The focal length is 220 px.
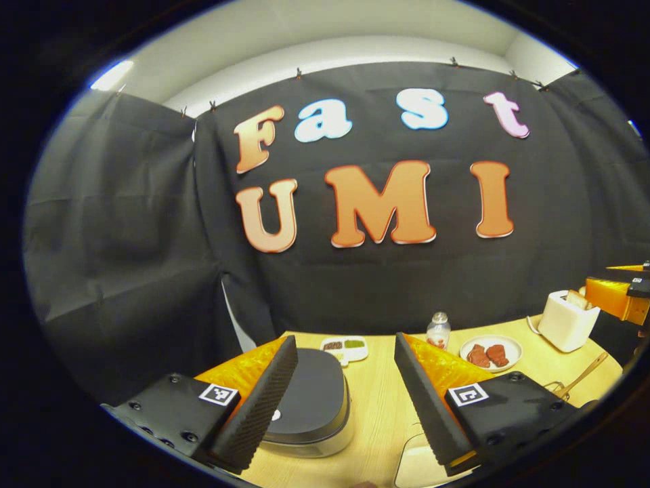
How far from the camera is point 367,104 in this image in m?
0.685

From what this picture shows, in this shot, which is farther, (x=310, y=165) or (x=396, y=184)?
(x=310, y=165)

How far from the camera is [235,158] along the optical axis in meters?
0.949

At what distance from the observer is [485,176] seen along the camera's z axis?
0.583m

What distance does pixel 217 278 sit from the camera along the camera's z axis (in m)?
1.073

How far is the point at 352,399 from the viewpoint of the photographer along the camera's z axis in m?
0.359

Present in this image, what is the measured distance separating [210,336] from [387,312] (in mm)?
904

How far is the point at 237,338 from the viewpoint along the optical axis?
1.155 meters

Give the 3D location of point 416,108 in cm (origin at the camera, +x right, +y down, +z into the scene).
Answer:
(34.1, -59.9, 62.7)

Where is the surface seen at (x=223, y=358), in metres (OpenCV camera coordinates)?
(-0.605, 0.748, 0.994)

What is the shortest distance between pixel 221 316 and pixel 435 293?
107.5cm

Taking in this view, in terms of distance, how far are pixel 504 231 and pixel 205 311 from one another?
137.7cm

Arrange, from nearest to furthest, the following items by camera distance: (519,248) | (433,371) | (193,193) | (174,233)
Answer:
(433,371) < (519,248) < (174,233) < (193,193)

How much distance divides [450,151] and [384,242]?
459 mm

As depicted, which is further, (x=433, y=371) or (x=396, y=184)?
(x=396, y=184)

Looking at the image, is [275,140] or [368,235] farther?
[275,140]

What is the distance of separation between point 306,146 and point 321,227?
15.27 inches

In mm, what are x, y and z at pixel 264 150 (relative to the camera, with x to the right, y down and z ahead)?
(-288, -490, 889)

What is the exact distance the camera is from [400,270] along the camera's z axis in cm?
71.2

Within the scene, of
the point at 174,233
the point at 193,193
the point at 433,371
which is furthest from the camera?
the point at 193,193

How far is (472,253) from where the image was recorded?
2.054 ft

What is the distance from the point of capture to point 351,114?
717 millimetres

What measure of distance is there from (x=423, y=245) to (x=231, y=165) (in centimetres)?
97.7
